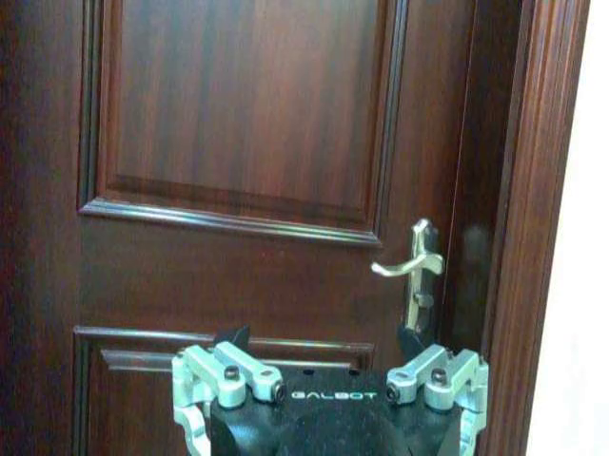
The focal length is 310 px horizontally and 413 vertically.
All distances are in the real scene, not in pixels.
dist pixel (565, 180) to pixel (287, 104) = 40.8 centimetres
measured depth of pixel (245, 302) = 47.2 centimetres
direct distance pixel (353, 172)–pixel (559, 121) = 27.5 centimetres
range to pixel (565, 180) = 43.8 centimetres
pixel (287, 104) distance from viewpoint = 46.2 centimetres
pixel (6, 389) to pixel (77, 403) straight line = 9.0 centimetres
